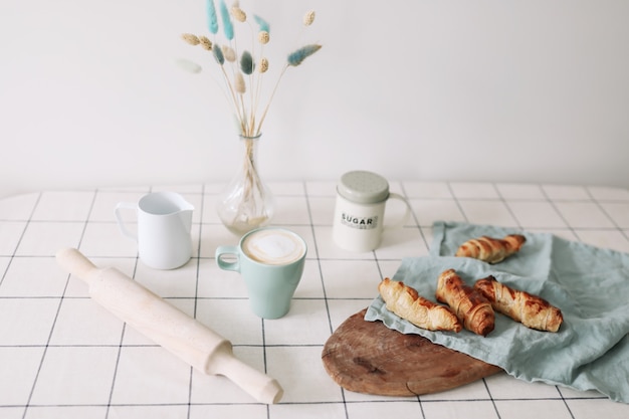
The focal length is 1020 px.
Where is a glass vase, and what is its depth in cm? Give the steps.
Location: (246, 194)
Edges: (242, 234), (252, 137)
Size in the image = √((252 - 242)² + (234 - 137)²) = 98 px
Real size ≈ 14.7 cm
Distance from the camera = focal length · real size / size in the image = 1020 · 14.7 / 98 = 153.0 cm
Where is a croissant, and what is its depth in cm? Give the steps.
Location: (520, 305)
Edges: (475, 283), (560, 325)
Size in the image = √((560 - 475)² + (325 - 283)²) = 95 px
Real size ≈ 12.7 cm
Distance from the camera = focal length · real size / size in the image = 1020 · 12.7 / 95 = 136.4 cm
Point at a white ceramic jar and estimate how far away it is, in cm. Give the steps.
Location: (362, 210)
Edges: (353, 250), (371, 172)
Size in the image = √((371 - 353)² + (250 - 172)²) = 80 px
Real size ≈ 11.9 cm
Distance from the camera = focal length · real size / size in the image = 1020 · 11.9 / 80 = 151.7 cm
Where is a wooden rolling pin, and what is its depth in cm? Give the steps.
Location: (169, 325)
Edges: (58, 252), (279, 397)
Size in the image = √((279 - 58)² + (397 - 252)²) = 264 px
Real size ≈ 33.7 cm
Distance from the camera = focal length · real size / size in the image = 1020 · 33.7 / 264 = 130.2 cm
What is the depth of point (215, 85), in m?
1.61
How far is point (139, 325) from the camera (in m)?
1.32
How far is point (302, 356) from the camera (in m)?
1.33
